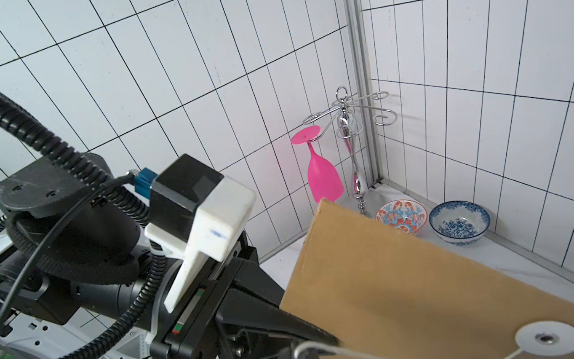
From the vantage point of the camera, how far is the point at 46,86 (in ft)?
1.746

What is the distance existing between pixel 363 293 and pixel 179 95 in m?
0.600

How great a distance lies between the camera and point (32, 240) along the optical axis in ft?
0.610

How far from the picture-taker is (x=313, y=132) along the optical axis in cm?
65.6

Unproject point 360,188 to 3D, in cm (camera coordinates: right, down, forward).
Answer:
(20.5, 2.6, 77.4)

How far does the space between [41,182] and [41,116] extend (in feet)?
1.511

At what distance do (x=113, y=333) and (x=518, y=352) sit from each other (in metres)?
0.227

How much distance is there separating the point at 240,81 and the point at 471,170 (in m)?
0.559

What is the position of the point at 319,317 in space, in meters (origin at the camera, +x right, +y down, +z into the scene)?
(0.020, 0.081, 0.170)

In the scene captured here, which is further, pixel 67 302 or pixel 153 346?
pixel 67 302

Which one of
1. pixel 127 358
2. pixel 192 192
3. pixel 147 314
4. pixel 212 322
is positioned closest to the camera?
pixel 192 192

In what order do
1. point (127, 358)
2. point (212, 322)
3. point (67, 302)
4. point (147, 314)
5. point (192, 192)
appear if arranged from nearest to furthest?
1. point (192, 192)
2. point (212, 322)
3. point (147, 314)
4. point (67, 302)
5. point (127, 358)

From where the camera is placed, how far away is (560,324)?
11.6 cm

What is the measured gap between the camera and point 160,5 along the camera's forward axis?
573 millimetres

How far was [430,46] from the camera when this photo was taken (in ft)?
1.961

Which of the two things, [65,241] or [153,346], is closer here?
[153,346]

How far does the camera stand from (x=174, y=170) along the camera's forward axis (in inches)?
5.69

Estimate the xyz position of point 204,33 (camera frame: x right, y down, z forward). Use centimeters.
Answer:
(-17.1, -28.1, 62.0)

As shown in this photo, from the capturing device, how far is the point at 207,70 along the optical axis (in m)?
0.644

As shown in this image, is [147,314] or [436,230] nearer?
[147,314]

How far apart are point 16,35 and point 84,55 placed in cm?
9.1

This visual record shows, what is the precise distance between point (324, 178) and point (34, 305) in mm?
561

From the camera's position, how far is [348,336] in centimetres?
17.1
